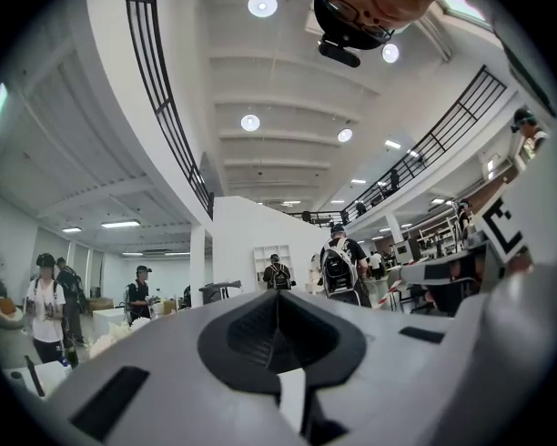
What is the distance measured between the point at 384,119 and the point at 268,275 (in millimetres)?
7146

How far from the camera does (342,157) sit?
6.650m

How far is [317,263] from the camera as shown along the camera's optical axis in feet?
13.246

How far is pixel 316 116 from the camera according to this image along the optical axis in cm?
466.3

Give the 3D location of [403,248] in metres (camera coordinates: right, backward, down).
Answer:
(2.595, -2.264, 0.524)

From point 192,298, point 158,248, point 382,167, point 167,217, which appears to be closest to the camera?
point 192,298

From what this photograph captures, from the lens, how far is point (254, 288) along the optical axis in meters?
3.383

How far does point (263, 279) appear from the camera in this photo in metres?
3.296

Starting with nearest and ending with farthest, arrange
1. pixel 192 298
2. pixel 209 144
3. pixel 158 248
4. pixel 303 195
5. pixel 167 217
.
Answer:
pixel 192 298 < pixel 167 217 < pixel 209 144 < pixel 158 248 < pixel 303 195

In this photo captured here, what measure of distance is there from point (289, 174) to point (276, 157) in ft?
4.736

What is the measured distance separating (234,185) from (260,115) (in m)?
4.303

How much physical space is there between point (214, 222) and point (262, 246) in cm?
166.1

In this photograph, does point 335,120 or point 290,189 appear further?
point 290,189

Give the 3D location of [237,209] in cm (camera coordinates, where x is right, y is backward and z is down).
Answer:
(-132.1, -426.6, -42.2)

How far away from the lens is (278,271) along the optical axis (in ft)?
10.091

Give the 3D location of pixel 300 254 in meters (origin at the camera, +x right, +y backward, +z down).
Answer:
(0.673, -4.065, 0.950)

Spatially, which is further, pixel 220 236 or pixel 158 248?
pixel 158 248

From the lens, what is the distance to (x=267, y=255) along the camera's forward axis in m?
3.780

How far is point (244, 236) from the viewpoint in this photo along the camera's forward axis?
12.908ft

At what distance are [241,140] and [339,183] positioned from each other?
5.776 m

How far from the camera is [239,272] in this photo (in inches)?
137.92

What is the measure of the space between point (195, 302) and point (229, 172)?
6.320m

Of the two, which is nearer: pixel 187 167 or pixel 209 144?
pixel 187 167
